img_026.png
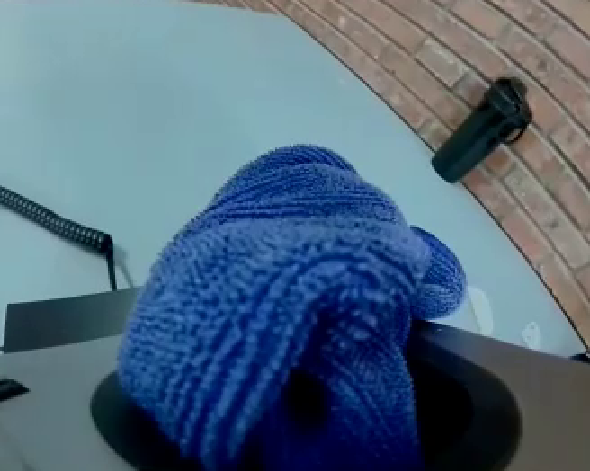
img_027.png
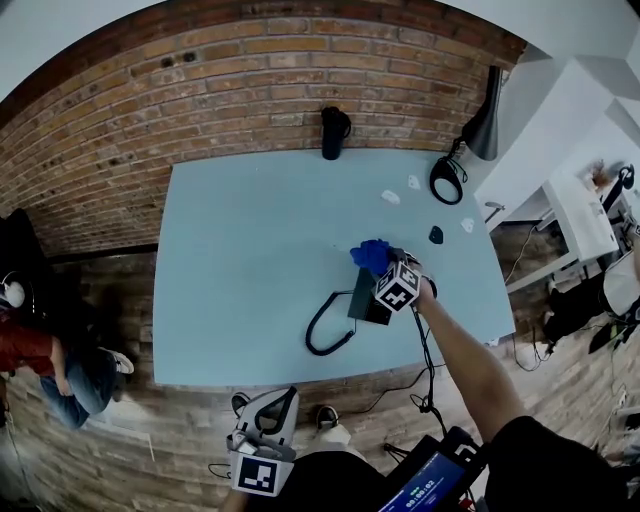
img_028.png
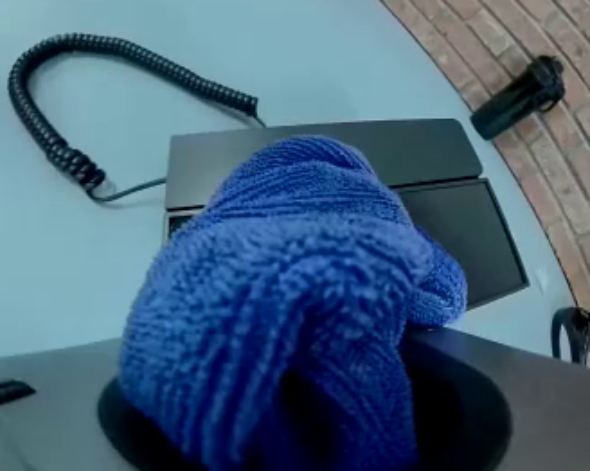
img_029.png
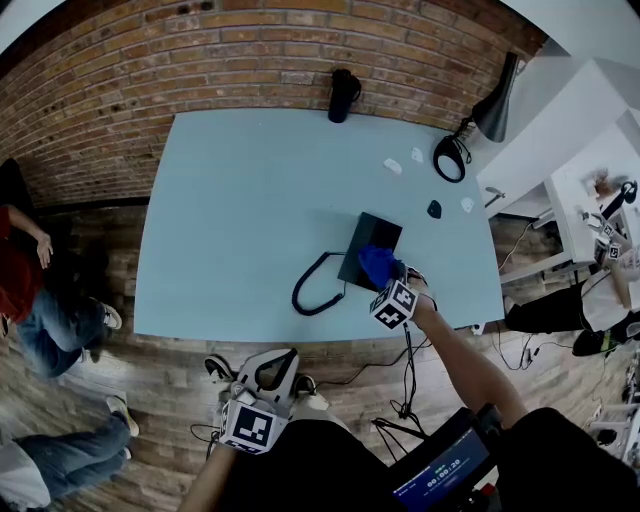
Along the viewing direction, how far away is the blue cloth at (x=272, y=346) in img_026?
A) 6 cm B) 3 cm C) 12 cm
A
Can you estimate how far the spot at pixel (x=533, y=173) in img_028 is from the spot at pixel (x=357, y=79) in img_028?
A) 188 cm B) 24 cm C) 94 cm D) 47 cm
D
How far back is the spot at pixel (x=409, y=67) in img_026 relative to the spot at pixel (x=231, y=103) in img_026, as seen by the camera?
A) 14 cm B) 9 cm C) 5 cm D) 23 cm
A
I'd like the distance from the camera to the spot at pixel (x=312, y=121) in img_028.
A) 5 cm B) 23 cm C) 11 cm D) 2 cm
B
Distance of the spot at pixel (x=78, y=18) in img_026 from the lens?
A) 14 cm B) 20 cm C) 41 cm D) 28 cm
D
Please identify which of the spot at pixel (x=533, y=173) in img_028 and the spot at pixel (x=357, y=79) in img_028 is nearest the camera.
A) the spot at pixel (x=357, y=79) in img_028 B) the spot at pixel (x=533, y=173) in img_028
A
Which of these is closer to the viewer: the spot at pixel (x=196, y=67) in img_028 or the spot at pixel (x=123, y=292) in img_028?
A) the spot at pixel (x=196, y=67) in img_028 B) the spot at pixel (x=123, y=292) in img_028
B
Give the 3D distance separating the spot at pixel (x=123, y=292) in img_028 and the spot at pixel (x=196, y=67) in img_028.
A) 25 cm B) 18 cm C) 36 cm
B
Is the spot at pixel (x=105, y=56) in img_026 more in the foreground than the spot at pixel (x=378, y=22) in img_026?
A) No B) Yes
B
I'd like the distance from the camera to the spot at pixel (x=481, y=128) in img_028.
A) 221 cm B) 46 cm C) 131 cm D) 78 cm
B
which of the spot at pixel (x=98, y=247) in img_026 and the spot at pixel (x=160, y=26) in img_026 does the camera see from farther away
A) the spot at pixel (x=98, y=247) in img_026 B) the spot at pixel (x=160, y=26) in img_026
B
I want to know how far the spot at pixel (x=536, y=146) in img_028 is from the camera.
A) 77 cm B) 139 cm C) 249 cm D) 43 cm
D
